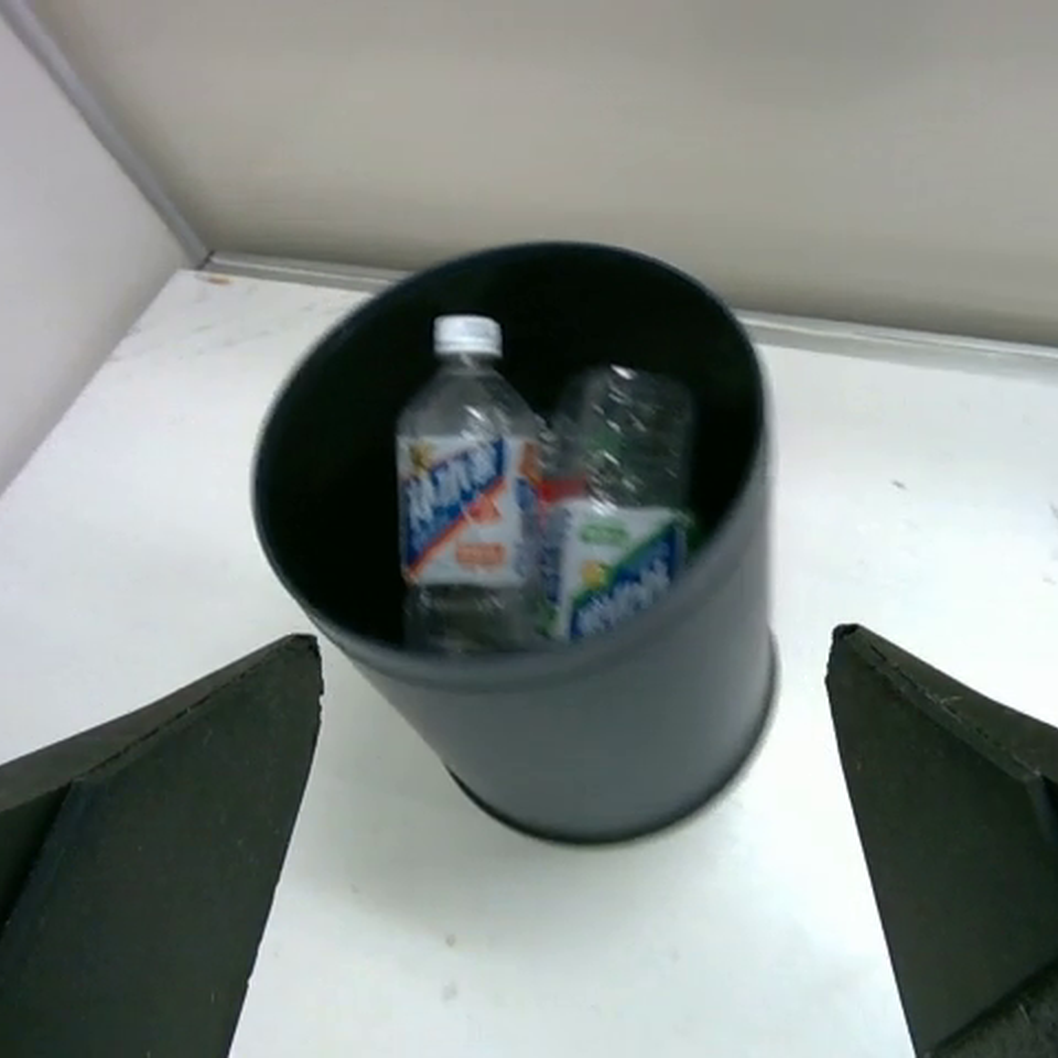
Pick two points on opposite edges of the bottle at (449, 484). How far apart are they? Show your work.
Physical size ≈ 6.5 cm
Endpoints: (400, 484), (536, 484)
Size in pixels = 536 − 400 = 136 px
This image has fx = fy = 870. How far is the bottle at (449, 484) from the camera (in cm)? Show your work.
Depth = focal length × physical size / size in pixels = 870 × 6.5 / 136 = 41.6 cm
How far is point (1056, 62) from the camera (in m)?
0.519
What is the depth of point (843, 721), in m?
0.140
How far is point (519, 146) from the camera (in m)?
0.695
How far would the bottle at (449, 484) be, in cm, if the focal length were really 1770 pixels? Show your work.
Depth = focal length × physical size / size in pixels = 1770 × 6.5 / 136 = 84.6 cm
